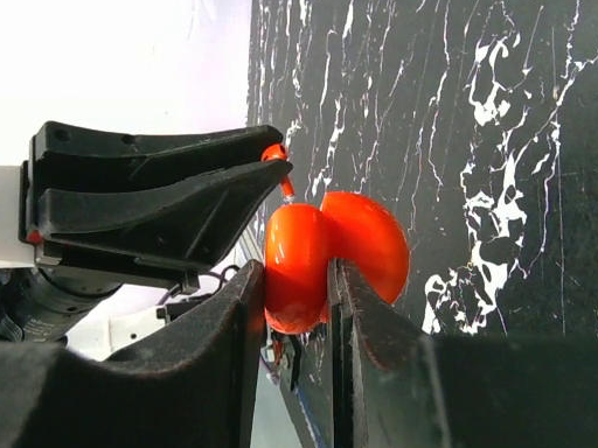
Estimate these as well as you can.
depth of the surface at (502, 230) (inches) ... 9
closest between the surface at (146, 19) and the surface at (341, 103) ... surface at (341, 103)
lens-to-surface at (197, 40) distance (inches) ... 28
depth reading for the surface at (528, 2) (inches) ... 8
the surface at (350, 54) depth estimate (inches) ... 15
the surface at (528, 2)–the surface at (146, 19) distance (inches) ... 25
